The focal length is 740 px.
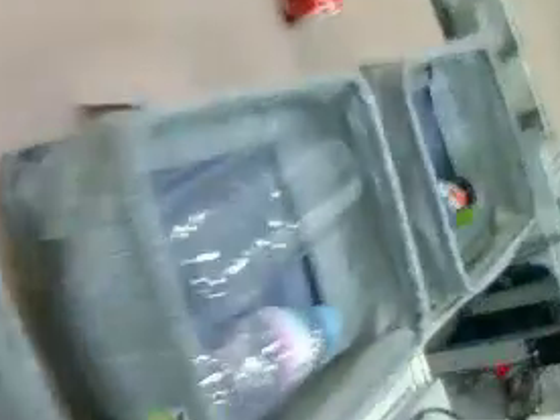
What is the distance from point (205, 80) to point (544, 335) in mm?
1602

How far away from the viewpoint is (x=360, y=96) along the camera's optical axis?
550 millimetres

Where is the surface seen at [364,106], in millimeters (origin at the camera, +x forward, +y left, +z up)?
(554, -64, 79)

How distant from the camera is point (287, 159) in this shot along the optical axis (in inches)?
22.47

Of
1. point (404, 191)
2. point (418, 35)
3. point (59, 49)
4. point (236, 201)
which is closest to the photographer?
point (59, 49)

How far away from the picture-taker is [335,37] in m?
0.758

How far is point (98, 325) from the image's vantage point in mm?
344

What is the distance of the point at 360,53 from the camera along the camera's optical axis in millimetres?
792

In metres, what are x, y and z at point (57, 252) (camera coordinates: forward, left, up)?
(0.349, 0.109, -0.021)

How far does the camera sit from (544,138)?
65.43 inches

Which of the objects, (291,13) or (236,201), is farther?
(291,13)

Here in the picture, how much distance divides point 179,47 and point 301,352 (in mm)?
253

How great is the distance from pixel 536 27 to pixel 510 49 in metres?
0.268

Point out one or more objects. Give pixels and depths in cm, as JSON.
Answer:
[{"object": "grey cloth bins", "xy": [61, 210], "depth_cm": 35.0}]

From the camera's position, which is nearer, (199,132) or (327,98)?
(199,132)

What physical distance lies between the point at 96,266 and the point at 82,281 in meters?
0.012

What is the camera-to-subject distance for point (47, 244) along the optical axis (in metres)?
0.356

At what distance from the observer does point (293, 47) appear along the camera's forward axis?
692 mm
